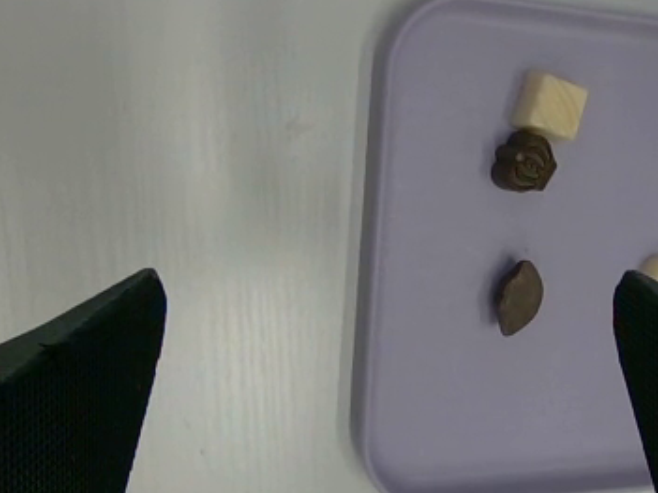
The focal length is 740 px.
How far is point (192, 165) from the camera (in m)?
0.283
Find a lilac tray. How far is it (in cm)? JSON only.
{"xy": [471, 417], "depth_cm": 32.8}
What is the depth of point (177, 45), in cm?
27.7
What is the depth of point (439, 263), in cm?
31.7
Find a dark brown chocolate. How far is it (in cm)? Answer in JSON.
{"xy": [525, 164], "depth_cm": 30.7}
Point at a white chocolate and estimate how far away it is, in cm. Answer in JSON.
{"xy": [550, 105], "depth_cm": 31.1}
